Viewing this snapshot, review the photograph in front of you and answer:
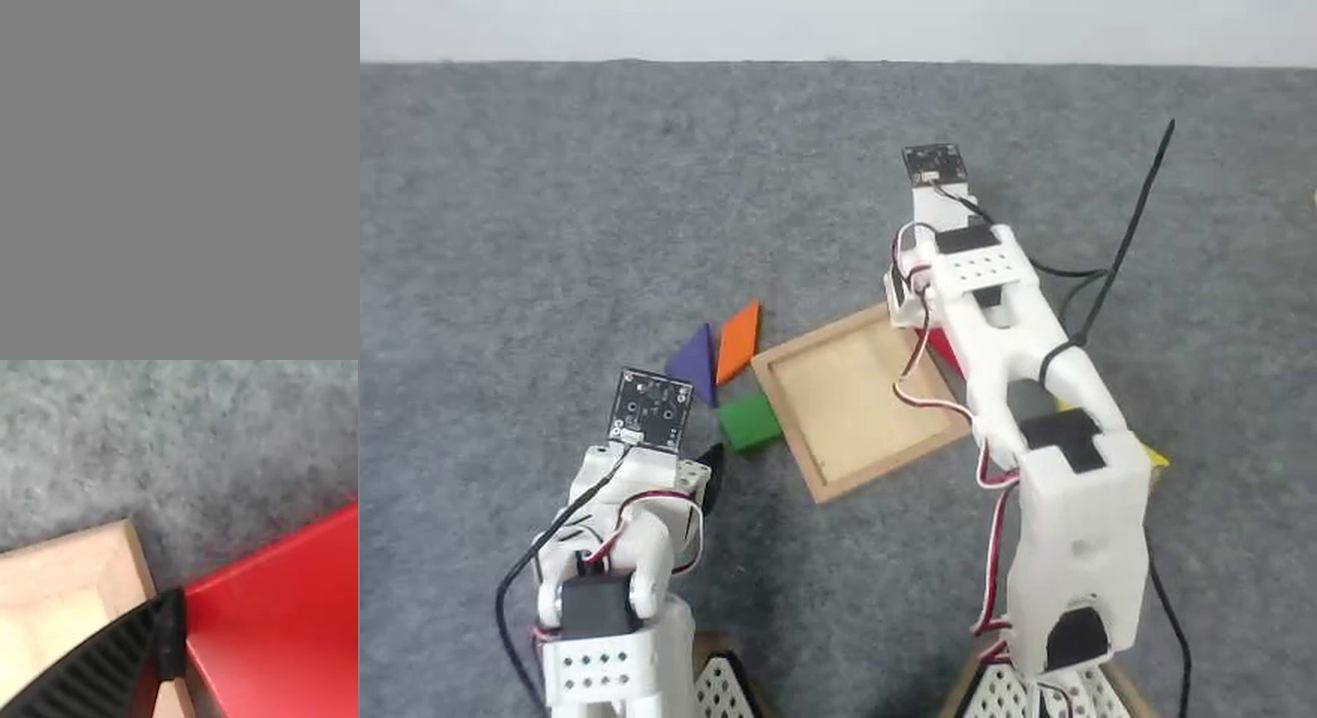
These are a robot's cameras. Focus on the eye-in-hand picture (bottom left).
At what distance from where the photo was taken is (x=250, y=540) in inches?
4.92

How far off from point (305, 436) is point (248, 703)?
0.060 meters

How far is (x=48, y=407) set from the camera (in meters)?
0.124

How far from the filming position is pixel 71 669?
9.9 centimetres

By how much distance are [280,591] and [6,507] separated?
63mm

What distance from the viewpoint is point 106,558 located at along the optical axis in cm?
12.0

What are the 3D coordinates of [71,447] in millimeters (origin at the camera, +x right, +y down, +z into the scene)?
(-23, -20, 125)

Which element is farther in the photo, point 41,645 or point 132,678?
point 41,645

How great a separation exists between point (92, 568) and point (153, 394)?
0.127ft

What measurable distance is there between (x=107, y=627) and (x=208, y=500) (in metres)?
0.035

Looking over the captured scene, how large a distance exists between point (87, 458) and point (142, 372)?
0.022 meters

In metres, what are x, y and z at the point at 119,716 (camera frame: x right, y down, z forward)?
(-0.009, 0.028, 0.092)

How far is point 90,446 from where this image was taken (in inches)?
4.90

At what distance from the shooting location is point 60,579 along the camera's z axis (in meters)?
0.122

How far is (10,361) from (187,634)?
0.069m

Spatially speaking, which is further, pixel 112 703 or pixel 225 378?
pixel 225 378

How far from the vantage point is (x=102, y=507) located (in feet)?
0.417

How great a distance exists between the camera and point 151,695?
0.355 ft

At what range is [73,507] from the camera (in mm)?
128

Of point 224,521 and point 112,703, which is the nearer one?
point 112,703

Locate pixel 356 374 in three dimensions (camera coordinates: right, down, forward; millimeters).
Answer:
(37, -34, 114)
